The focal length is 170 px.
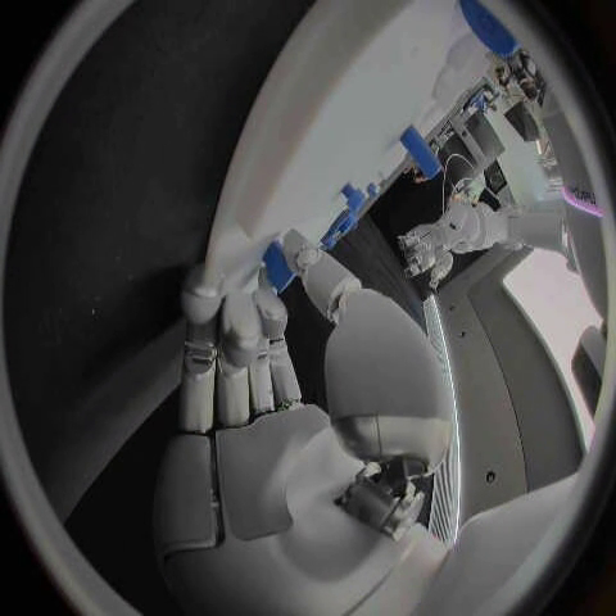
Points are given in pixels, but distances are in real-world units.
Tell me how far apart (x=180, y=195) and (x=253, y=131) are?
0.097 feet

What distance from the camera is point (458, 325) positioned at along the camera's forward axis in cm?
197.5

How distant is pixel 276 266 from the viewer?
0.116m

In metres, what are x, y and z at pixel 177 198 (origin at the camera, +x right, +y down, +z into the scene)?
(-0.042, -0.029, 0.044)

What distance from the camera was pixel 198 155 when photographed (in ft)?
0.130

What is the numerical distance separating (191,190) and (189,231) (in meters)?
0.017

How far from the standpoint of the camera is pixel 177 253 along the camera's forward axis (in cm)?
6.2

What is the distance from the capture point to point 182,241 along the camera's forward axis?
0.060 meters

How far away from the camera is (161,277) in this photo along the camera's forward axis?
0.062m

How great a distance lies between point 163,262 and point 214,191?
0.032m

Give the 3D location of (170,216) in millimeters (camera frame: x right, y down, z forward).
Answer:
(-46, -25, 46)

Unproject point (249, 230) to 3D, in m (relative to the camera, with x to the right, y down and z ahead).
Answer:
(-0.021, -0.024, 0.063)

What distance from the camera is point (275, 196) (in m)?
0.055

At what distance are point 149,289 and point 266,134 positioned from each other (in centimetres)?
7.0

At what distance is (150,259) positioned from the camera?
50 mm

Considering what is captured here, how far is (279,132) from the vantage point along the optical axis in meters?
0.042

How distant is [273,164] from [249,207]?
0.016 metres
